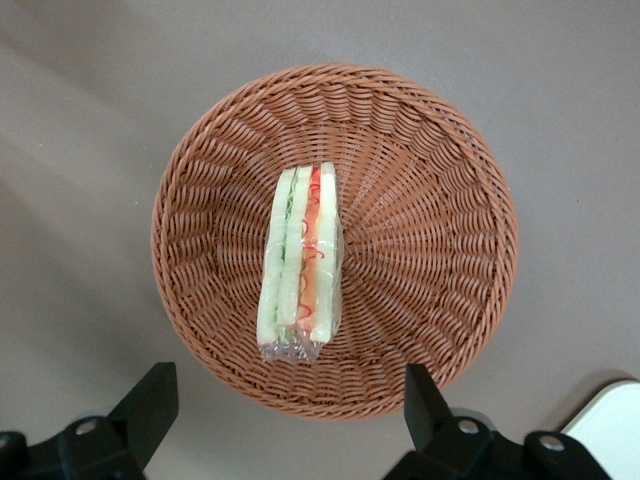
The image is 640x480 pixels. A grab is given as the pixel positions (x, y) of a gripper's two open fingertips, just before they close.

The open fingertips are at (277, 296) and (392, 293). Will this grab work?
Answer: No

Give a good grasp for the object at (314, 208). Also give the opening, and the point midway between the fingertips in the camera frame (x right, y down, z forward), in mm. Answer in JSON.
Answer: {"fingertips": [[243, 296], [357, 293]], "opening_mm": 80, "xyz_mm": [-16, 35, 269]}

